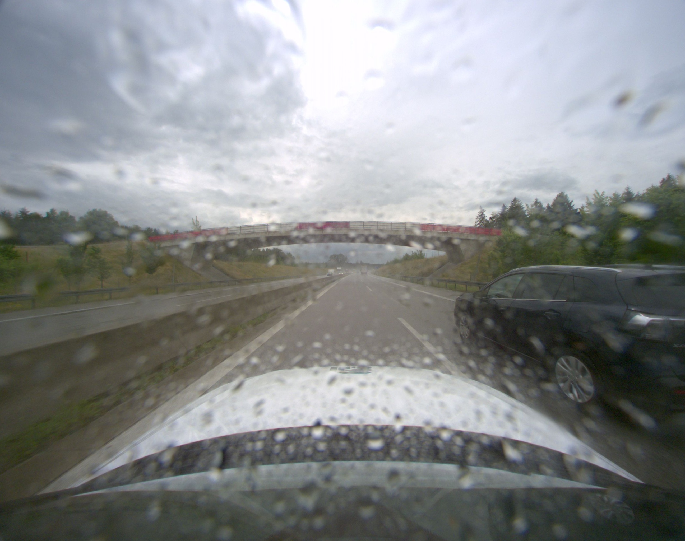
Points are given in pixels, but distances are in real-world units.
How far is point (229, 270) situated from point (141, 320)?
4509 cm

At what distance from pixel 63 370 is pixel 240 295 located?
16.2 ft

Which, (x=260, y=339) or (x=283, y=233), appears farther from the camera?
(x=283, y=233)

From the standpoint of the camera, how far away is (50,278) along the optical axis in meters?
23.1

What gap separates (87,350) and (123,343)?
0.48 m

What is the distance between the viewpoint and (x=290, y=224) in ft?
121

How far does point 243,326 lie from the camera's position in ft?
22.3

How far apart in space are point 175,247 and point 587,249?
44592mm

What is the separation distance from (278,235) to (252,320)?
30777mm

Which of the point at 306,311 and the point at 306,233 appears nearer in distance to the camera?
the point at 306,311

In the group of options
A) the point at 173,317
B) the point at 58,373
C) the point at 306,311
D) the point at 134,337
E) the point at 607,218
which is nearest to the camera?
the point at 58,373

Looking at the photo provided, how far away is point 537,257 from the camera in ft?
54.8

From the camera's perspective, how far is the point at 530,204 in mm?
17316

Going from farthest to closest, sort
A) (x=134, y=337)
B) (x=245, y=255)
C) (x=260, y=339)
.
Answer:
(x=245, y=255), (x=260, y=339), (x=134, y=337)

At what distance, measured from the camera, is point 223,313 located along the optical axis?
656cm

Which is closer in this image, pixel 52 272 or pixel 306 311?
pixel 306 311

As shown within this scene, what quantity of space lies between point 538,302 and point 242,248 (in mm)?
40755

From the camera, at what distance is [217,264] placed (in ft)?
150

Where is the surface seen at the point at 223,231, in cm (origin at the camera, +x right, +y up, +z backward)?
(-1791, 544, -3705)

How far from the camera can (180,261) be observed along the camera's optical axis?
37323 mm

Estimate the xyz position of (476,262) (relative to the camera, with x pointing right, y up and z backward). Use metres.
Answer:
(15.60, 0.80, -30.92)

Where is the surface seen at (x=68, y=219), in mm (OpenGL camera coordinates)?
(-33273, 5876, -30528)

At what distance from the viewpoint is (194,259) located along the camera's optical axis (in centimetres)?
3811
